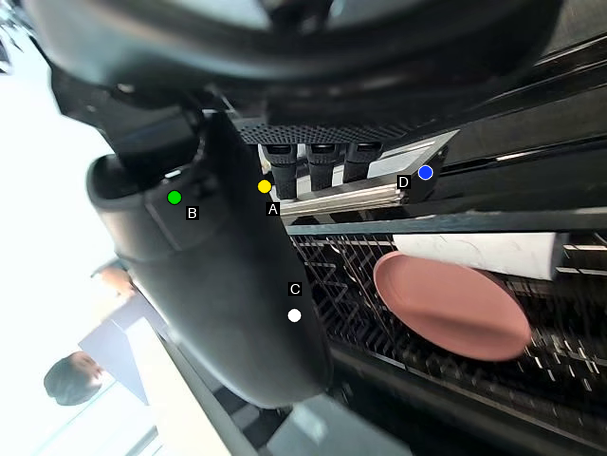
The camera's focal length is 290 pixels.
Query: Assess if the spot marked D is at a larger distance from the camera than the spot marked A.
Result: yes
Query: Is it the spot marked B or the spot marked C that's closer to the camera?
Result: spot marked B
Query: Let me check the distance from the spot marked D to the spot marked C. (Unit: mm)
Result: 76
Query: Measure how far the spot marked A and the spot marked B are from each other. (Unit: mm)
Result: 19
